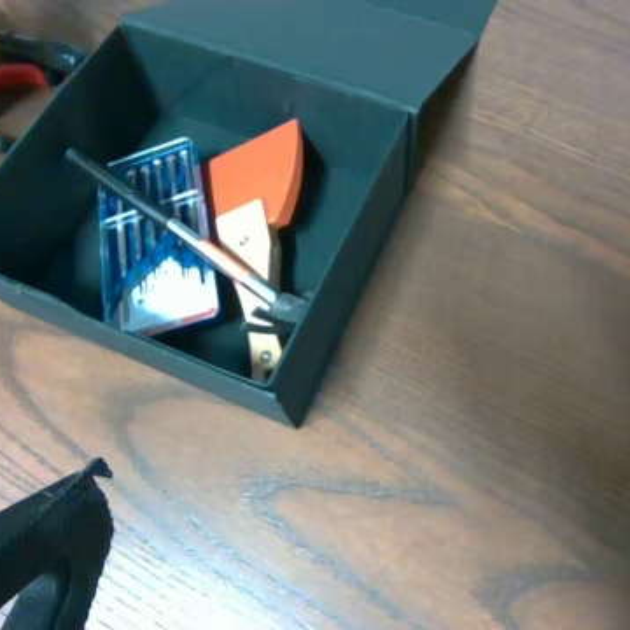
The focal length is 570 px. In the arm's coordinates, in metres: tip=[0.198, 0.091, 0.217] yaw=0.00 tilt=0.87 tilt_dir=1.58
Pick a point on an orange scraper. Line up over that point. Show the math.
Orange scraper: pixel (258, 172)
Where the gripper would land: (375, 563)
Gap right in the picture ~ -0.077 m
Gap up in the picture ~ 0.226 m
Picture right, in the arm's axes = (cos(yaw), sin(yaw)) = (cos(0.00), sin(0.00)) = (1.000, 0.000)
Picture up, in the arm's axes = (-sin(yaw), cos(yaw)) = (0.000, 1.000)
Move = gap right * picture right + gap up * picture up = -0.077 * (1.000, 0.000) + 0.226 * (0.000, 1.000) = (-0.077, 0.226) m
Goal = tip + move = (0.198, 0.091) + (-0.077, 0.226) = (0.121, 0.317) m
Distance to move = sqrt((-0.077)**2 + 0.226**2) = 0.239 m
Lined up before moving (within 0.02 m)? 0.239 >= 0.02, so no
